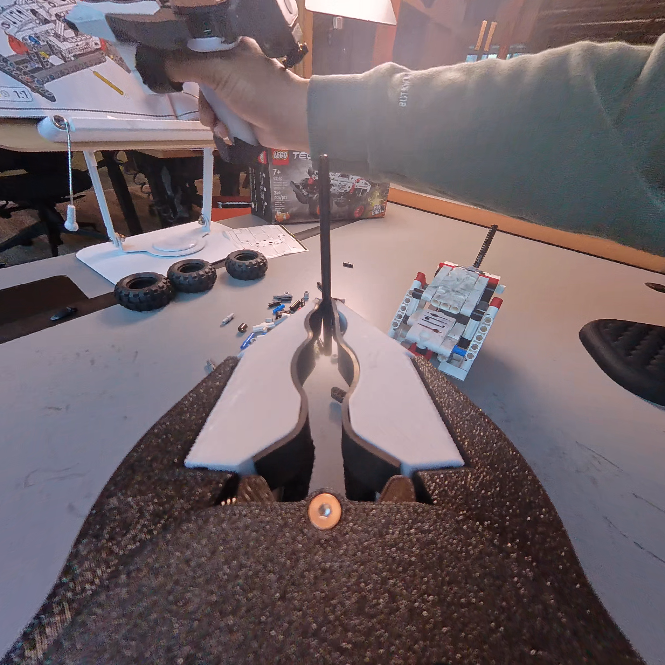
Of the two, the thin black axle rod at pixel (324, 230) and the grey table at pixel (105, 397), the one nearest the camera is the thin black axle rod.
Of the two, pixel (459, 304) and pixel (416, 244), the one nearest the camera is pixel (459, 304).
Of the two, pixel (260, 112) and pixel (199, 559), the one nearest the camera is pixel (199, 559).
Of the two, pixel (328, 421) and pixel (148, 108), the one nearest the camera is pixel (328, 421).
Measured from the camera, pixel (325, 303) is 136 mm away.
